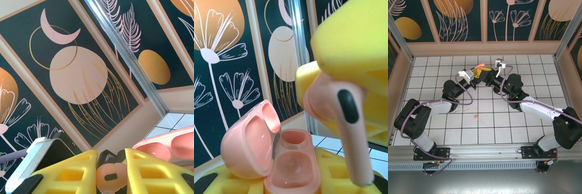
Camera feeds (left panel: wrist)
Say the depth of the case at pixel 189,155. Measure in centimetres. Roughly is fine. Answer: 10cm
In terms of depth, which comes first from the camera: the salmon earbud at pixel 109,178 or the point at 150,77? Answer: The salmon earbud at pixel 109,178
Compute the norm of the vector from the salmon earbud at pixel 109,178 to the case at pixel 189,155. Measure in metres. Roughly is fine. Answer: 0.05m
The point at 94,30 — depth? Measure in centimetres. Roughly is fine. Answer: 73cm
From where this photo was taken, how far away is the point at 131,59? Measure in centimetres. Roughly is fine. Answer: 76cm
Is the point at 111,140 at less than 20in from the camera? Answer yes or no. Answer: No
